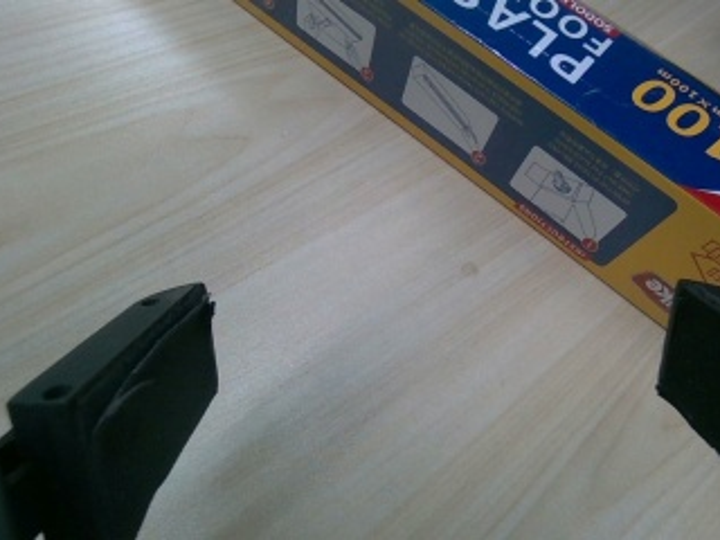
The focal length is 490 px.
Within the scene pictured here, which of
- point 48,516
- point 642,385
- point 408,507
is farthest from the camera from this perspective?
point 642,385

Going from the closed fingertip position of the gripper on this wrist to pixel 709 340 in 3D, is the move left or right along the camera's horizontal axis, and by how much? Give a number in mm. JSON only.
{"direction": "right", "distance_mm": 41}

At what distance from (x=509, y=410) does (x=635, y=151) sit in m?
0.086

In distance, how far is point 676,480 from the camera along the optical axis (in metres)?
0.148

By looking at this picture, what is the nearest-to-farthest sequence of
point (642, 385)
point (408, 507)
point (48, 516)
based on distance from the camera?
point (48, 516) < point (408, 507) < point (642, 385)

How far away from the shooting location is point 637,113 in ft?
0.463

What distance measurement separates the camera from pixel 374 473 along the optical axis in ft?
0.450

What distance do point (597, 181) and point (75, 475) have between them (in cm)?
15.0

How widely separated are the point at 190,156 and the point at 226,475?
0.106 m

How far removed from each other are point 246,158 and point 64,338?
81 millimetres

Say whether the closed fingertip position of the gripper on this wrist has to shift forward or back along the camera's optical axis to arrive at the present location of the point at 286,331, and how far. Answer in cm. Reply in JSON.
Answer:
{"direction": "forward", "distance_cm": 3.9}

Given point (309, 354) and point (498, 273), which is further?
point (498, 273)

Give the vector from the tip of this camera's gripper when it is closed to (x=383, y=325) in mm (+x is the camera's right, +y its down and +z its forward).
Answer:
(-9, 10, 44)

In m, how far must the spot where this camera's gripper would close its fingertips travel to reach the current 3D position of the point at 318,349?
0.050

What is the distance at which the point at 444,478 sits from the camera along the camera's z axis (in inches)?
5.47

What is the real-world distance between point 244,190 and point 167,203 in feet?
0.082

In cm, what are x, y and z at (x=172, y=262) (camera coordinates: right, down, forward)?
(-5.8, -0.2, 15.6)

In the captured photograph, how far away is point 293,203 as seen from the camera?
172 millimetres

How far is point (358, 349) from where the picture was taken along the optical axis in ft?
0.499

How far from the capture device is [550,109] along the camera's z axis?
144 millimetres

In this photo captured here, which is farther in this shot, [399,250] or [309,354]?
[399,250]

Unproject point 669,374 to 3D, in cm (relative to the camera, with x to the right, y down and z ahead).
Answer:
(5.7, 1.9, 8.6)

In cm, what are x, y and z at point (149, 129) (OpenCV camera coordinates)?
(-7.4, -5.0, 17.7)

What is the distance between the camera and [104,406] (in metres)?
0.062

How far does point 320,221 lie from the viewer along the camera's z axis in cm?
17.0

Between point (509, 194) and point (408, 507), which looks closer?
point (408, 507)

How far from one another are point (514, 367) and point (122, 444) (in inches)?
4.84
